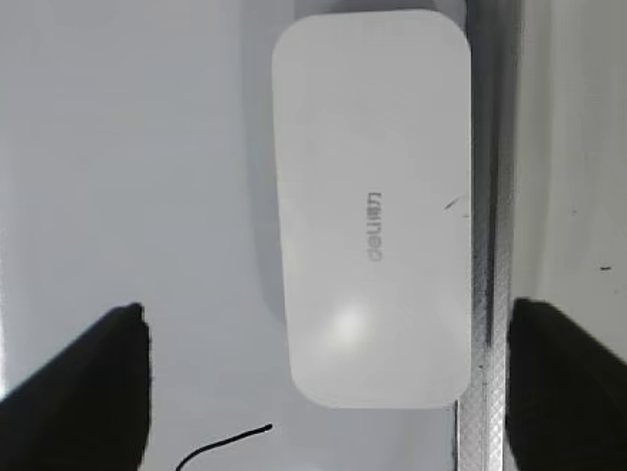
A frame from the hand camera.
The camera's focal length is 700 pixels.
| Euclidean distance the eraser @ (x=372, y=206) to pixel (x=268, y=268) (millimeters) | 59 |
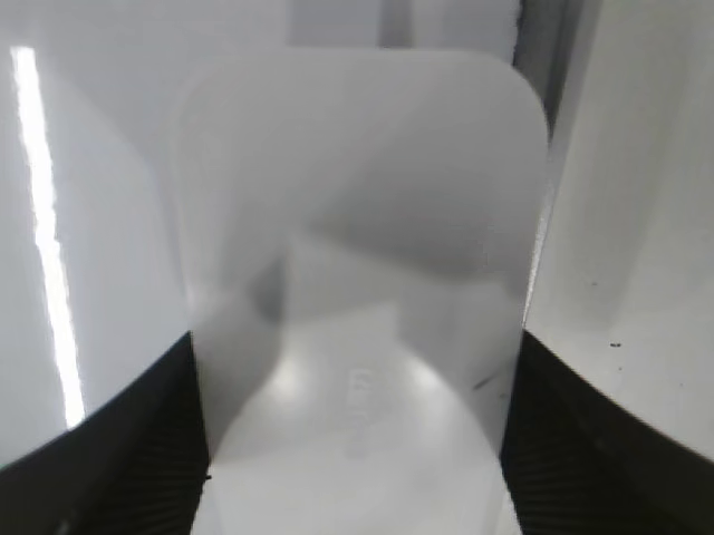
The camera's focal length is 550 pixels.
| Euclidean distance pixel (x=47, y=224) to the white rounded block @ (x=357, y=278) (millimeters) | 111 |
